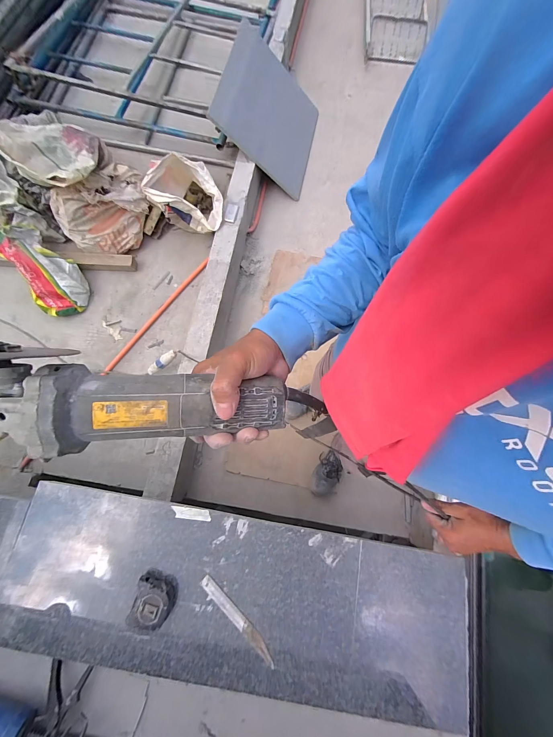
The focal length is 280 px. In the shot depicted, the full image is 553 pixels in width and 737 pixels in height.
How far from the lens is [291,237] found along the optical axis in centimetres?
162.0

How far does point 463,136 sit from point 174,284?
1.61 meters

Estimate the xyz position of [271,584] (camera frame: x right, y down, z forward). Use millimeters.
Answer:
(-13, 500, 660)

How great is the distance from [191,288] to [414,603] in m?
1.56

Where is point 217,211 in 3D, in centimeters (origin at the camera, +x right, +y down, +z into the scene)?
(-29.6, -78.4, 142.2)

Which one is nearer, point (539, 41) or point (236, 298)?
point (539, 41)

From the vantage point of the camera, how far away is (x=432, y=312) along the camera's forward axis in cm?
16.1

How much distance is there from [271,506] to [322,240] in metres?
1.44

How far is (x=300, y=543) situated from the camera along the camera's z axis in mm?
677

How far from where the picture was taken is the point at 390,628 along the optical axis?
644 millimetres

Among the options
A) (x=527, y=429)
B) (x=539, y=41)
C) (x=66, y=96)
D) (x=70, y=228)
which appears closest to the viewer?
(x=539, y=41)

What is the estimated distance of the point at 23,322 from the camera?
4.933ft

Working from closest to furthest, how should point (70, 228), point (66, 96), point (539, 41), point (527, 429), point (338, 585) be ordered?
point (539, 41), point (527, 429), point (338, 585), point (70, 228), point (66, 96)

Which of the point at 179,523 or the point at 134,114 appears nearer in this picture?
the point at 179,523

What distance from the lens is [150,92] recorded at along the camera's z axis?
1.90 meters

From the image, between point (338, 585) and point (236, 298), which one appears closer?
point (338, 585)

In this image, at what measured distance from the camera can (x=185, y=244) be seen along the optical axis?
1670 mm

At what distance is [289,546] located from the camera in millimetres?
675

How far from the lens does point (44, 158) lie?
1.26m

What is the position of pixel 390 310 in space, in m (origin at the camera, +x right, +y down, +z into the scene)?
(0.078, -0.039, 0.194)

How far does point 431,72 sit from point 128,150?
7.443 ft

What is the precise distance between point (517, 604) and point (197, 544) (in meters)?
0.96

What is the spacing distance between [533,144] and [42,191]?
2141mm
